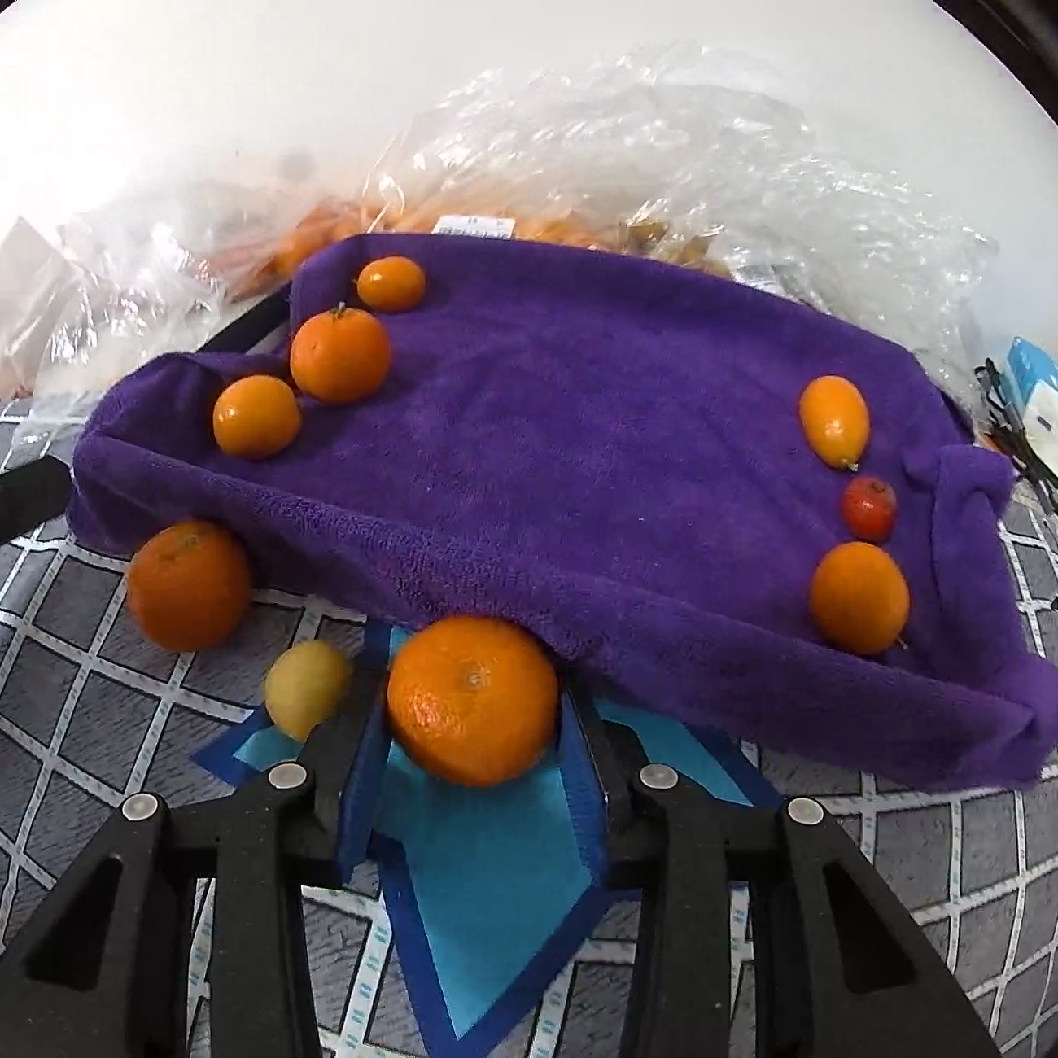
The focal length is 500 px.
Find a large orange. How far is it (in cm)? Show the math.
Location: (474, 698)
Endpoints: (386, 695), (556, 708)
Span in the image = sqrt((556 - 386)^2 + (708 - 695)^2) = 170 px
Physical span: about 3.7 cm
Distance = focal length * physical span / span in the image = 500 * 3.7 / 170 = 10.9 cm
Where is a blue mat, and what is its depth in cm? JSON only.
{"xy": [488, 880], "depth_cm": 10.0}
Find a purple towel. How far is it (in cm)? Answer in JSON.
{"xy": [586, 456], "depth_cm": 17.1}
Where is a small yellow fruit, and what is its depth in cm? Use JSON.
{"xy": [307, 686], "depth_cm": 11.0}
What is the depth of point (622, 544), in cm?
14.8
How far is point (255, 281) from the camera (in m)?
0.254
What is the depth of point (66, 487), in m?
0.108
